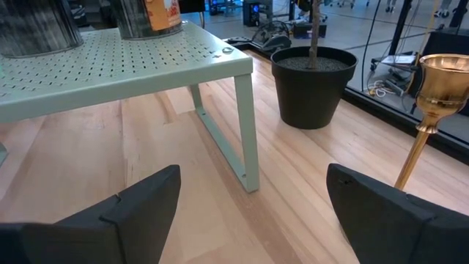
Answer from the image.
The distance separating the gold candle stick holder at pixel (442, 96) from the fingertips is 11.8 centimeters.
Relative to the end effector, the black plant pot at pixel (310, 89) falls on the right.
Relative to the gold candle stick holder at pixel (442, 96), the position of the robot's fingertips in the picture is lower.
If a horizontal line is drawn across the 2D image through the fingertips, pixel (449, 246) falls below it.
